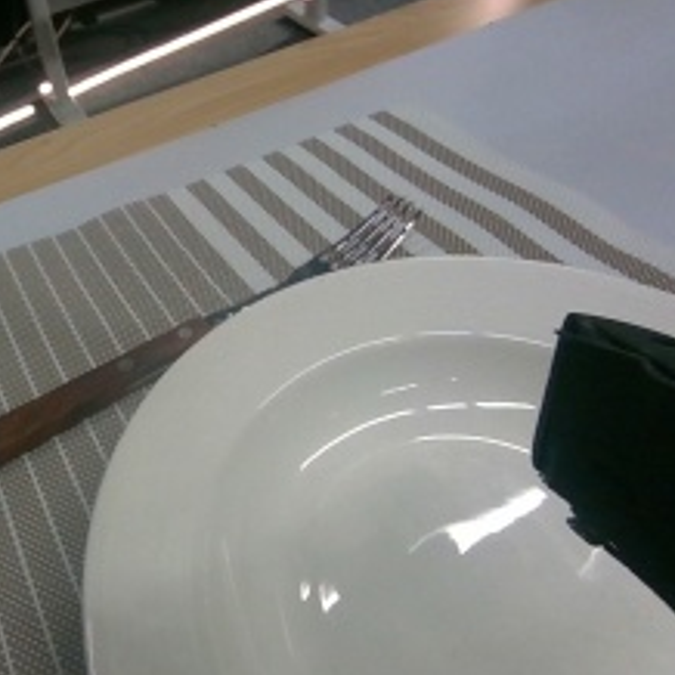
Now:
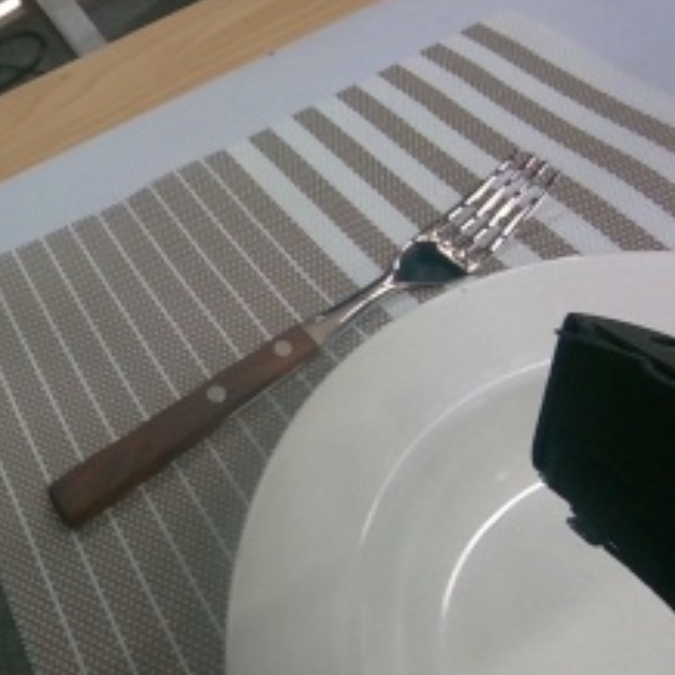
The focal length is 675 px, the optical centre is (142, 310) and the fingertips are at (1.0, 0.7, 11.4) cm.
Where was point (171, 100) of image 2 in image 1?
[131, 161]
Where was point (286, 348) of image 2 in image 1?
[187, 332]
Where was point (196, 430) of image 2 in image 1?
[106, 392]
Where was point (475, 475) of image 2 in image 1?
[318, 415]
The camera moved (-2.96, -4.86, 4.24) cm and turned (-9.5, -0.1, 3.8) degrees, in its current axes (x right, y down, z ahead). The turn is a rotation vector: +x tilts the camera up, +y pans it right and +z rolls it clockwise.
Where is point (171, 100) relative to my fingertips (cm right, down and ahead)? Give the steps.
In image 1: (131, 161)
Lens distortion: small
With the camera's turn undone = (131, 161) rotated by (9.5, 0.1, -3.8) degrees = (117, 39)
Disparity in y = 39 - 100 = -61 px
Pixels from centre = 39 - 310 = -271 px
Depth = (focal length × move down - pixels from centre × move ahead) / disparity = (675 × (-4.86) - (-271) × 4.24) / (-61) = (-3280.5 - (-1149.04)) / (-61) = -2131.46 / (-61) = 34.9 cm
Right of the camera = (x - centre x) × depth / focal length = (171 - 142) × 34.9 / 675 = 1.5 cm
Down from the camera = (y - centre y) × depth / focal length = (100 - 310) × 34.9 / 675 = -10.9 cm
Offset = (right, down, depth) - fingertips = (1.5, -10.9, 34.9) - (1.0, 0.7, 11.4) = (0.5, -11.6, 23.5) cm
Would the fingertips close on that exact spot? no
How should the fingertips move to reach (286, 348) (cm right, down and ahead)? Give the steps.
In image 1: (187, 332)
Lens distortion: small
With the camera's turn undone = (187, 332) rotated by (9.5, 0.1, -3.8) degrees = (186, 216)
Disparity in y = 216 - 348 = -132 px
Pixels from centre = 216 - 310 = -94 px
Depth = (focal length × move down - pixels from centre × move ahead) / disparity = (675 × (-4.86) - (-94) × 4.24) / (-132) = (-3280.5 - (-398.56)) / (-132) = -2881.94 / (-132) = 21.8 cm
Right of the camera = (x - centre x) × depth / focal length = (286 - 142) × 21.8 / 675 = 4.7 cm
Down from the camera = (y - centre y) × depth / focal length = (348 - 310) × 21.8 / 675 = 1.2 cm
Offset = (right, down, depth) - fingertips = (4.7, 1.2, 21.8) - (1.0, 0.7, 11.4) = (3.7, 0.5, 10.4) cm
Would the fingertips close on that exact spot? no
